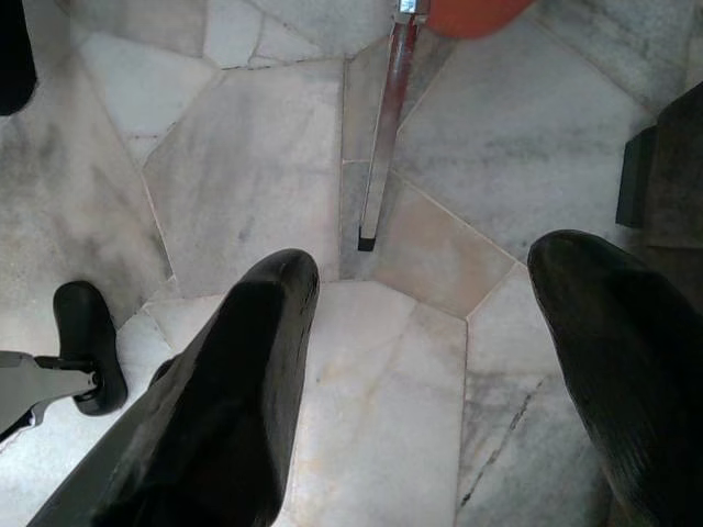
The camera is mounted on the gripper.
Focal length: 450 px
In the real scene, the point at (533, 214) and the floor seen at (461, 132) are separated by sixteen centimetres, point to point.
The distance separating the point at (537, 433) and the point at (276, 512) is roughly sixty-eight centimetres.
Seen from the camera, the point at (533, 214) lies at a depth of sixty-four centimetres.
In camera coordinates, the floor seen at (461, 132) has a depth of sixty-three centimetres.
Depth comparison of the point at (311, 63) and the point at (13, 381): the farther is the point at (311, 63).
